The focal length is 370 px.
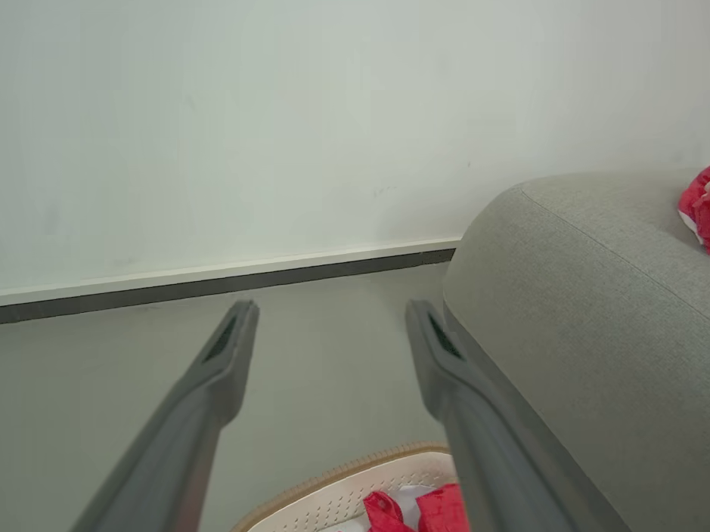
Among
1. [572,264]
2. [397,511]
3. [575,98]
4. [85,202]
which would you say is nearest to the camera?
[397,511]

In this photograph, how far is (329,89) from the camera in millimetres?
580

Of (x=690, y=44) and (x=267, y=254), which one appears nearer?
(x=267, y=254)

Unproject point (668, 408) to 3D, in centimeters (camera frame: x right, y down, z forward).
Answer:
(30.4, 13.8, 36.3)

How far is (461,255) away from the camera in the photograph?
601 millimetres

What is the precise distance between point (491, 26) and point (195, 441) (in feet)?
2.465

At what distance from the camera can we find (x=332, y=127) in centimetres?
61.9

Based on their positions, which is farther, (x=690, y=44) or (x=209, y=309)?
(x=690, y=44)

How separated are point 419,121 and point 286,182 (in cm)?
26.3

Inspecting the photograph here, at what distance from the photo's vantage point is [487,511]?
0.197 ft

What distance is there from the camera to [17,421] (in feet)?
1.476

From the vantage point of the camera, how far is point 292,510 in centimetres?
33.5

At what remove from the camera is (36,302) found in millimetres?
562

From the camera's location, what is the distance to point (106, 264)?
1.932 ft

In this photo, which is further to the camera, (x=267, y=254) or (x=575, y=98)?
(x=575, y=98)

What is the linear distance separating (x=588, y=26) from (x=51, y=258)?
1.022 m

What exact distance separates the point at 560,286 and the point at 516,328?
0.087m

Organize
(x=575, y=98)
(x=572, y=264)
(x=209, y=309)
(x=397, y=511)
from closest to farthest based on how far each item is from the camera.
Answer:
(x=397, y=511) → (x=572, y=264) → (x=209, y=309) → (x=575, y=98)

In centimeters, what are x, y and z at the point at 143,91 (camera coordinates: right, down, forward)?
(-28.3, -23.6, 47.3)

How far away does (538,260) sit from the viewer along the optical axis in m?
0.484

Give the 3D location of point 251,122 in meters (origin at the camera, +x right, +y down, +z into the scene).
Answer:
(-0.158, -0.221, 0.558)

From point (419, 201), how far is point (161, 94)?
51.5 centimetres

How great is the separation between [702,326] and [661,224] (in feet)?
0.458
